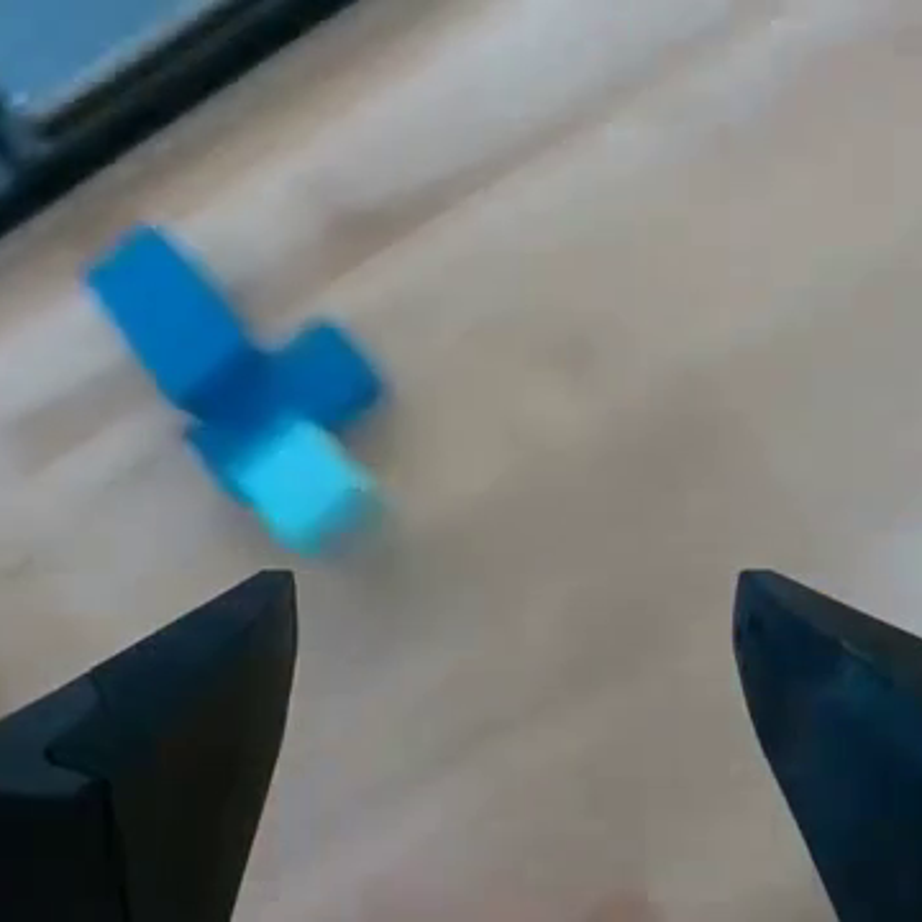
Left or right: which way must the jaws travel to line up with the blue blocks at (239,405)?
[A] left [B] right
[A]
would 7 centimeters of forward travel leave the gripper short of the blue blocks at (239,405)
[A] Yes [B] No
[A]
